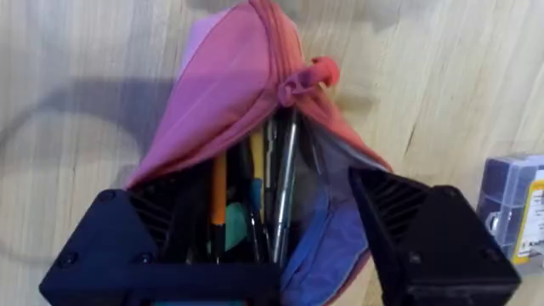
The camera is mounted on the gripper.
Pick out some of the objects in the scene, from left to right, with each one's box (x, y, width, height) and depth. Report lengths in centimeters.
pink pencil case: [127, 0, 263, 305]; 16.9 cm
orange pen: [211, 152, 16, 112]; 18.3 cm
yellow pencil: [250, 127, 14, 91]; 18.9 cm
black pen: [264, 116, 14, 133]; 19.7 cm
silver pen: [272, 108, 27, 159]; 19.6 cm
clear plastic box: [477, 155, 67, 104]; 31.4 cm

